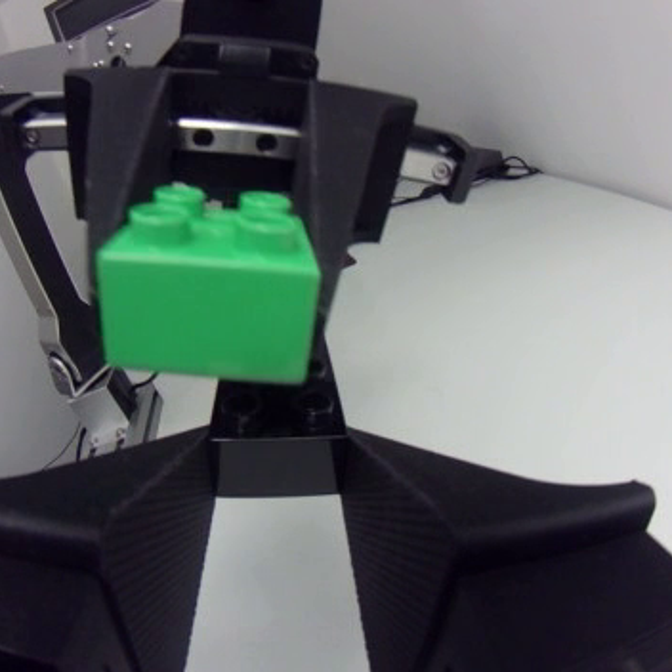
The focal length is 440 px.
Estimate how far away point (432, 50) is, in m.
1.026
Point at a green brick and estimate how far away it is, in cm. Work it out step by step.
Pixel: (207, 270)
Edge pixels: (98, 274), (317, 290)
Size in pixels = sqrt((317 - 98)^2 + (290 - 274)^2) = 220 px
True size ≈ 3.1 cm
Distance from the camera = focal length * true size / size in pixels = 440 * 3.1 / 220 = 6.2 cm
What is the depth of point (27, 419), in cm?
132.3
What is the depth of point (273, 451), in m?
0.096
